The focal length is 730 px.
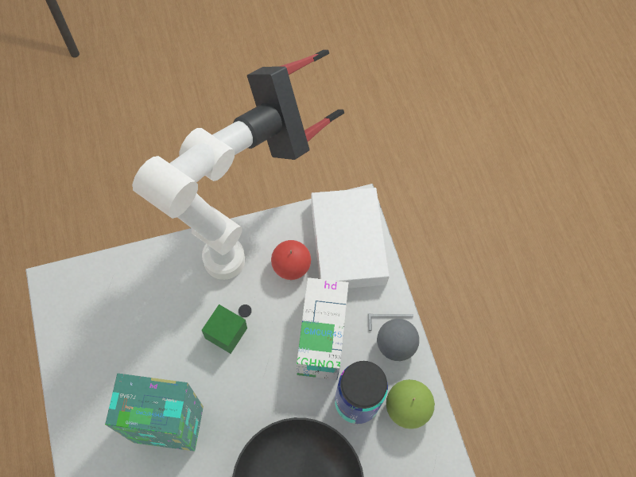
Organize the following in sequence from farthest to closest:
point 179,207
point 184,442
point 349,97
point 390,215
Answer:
point 349,97 > point 390,215 > point 184,442 > point 179,207

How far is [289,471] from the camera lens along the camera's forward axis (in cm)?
110.4

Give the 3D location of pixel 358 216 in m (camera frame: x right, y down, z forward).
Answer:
(0.069, -0.037, 1.230)

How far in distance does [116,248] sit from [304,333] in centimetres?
37.0

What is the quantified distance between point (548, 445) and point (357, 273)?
3.307 feet

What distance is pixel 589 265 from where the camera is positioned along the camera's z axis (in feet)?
6.884

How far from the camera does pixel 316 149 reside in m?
2.226

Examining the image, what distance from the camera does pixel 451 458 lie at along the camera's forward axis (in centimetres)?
112.1

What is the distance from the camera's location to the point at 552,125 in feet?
7.479

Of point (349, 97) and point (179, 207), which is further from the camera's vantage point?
point (349, 97)

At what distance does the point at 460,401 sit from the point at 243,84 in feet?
3.808

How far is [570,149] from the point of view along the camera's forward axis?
2248mm

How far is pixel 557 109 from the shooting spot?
230.3cm

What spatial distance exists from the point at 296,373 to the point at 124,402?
0.289 metres

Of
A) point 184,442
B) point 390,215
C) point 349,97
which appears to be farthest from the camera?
point 349,97

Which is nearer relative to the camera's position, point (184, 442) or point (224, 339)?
point (184, 442)

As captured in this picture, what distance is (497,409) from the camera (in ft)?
6.341

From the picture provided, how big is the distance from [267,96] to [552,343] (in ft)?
4.172

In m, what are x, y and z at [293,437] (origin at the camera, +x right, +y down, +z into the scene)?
(-0.037, 0.301, 1.110)

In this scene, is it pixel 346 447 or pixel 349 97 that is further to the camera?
pixel 349 97

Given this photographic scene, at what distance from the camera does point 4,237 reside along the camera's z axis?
2089mm

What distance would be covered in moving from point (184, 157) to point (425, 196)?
1.333m

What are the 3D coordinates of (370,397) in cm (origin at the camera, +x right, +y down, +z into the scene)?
(7.2, 22.0, 101.8)
